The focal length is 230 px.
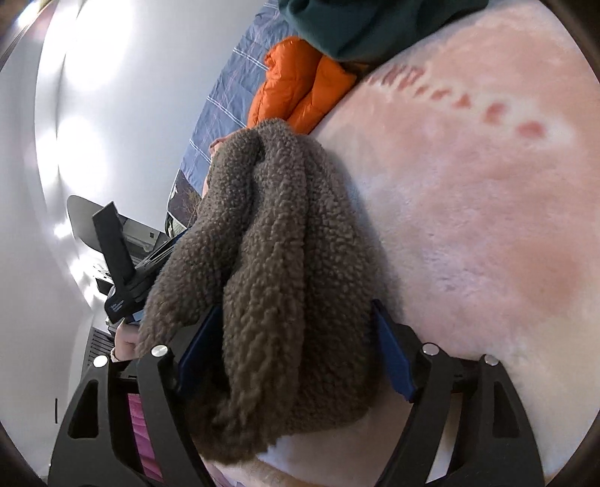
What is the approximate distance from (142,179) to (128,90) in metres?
0.75

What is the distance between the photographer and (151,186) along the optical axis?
5.118 feet

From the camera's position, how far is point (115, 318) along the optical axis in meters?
0.17

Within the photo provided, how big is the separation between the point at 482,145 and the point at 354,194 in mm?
99

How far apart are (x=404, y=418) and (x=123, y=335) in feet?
0.87

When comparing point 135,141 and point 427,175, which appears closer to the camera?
point 427,175

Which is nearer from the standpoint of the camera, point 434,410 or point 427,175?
point 434,410

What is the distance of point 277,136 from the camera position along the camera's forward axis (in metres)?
0.17

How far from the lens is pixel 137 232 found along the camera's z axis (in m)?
3.50

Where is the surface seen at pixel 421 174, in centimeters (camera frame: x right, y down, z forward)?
(6.5, -3.6, 10.5)

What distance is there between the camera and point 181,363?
2.53 inches

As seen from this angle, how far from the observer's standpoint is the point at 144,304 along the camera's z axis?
0.621 ft

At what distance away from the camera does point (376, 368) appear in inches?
3.69

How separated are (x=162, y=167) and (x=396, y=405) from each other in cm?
180.3

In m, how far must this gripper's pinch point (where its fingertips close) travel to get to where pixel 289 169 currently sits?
0.08

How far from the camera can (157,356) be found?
0.205ft

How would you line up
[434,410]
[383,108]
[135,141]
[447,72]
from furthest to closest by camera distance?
[135,141]
[383,108]
[447,72]
[434,410]

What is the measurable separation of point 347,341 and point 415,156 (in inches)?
4.06

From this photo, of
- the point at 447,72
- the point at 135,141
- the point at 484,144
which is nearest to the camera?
the point at 484,144

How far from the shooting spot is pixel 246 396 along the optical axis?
0.07 meters

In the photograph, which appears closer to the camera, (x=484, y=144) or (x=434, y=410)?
(x=434, y=410)

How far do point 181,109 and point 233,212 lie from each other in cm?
142.3

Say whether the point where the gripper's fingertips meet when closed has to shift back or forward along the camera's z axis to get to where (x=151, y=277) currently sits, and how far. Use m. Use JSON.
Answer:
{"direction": "forward", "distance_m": 0.061}

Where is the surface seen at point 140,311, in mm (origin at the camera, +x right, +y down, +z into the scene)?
(-156, 69, 188)

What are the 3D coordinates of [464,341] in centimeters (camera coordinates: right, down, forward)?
(6.2, 3.6, 6.3)

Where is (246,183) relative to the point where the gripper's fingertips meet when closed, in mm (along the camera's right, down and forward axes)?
(-33, -75, 16)

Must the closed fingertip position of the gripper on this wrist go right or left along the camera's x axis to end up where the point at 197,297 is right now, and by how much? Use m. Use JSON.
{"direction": "left", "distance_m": 0.047}
